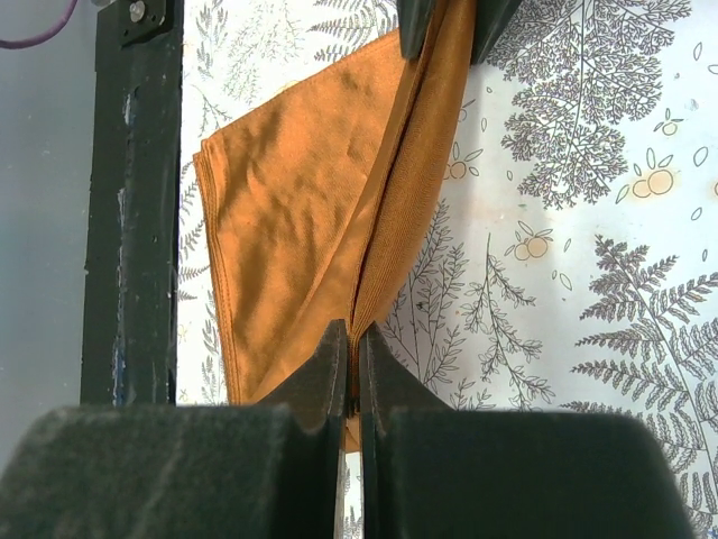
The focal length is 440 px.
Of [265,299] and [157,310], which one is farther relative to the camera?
[157,310]

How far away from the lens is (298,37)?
0.31 m

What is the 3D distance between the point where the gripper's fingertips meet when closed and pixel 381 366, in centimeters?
4.8

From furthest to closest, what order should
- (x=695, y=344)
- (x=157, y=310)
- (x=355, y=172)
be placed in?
(x=157, y=310), (x=355, y=172), (x=695, y=344)

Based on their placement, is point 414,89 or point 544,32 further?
point 544,32

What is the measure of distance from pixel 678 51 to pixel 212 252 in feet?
0.97

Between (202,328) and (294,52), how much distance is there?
21.3 centimetres

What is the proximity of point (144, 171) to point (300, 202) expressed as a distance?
0.18 meters

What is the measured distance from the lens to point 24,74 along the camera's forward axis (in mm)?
513

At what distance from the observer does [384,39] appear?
0.27 meters

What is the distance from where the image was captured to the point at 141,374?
36.5cm

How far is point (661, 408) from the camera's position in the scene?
7.57 inches

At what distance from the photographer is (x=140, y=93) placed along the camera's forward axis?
0.40 metres

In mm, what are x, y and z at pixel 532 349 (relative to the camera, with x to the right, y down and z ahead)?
(87, 38, 220)

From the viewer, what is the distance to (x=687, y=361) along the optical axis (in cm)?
18.9

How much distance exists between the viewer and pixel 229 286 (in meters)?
0.31

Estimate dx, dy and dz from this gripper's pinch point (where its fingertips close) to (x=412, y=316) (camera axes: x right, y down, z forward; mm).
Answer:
(32, 5, 103)

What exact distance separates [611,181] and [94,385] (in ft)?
1.42

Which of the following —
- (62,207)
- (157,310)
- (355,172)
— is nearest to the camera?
(355,172)

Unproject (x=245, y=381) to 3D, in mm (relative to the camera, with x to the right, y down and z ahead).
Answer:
(-77, 72, 298)

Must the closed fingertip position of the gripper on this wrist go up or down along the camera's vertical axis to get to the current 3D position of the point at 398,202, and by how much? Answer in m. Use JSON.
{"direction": "up", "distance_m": 0.046}

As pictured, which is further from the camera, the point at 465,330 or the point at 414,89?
the point at 465,330

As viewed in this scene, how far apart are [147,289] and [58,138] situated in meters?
0.23

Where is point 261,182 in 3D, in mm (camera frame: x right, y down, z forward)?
(-67, -64, 305)

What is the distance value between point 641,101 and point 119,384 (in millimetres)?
421

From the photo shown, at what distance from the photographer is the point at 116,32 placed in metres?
0.42

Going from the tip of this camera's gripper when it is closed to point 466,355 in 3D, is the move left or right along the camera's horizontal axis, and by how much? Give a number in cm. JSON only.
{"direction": "right", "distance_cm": 5.8}
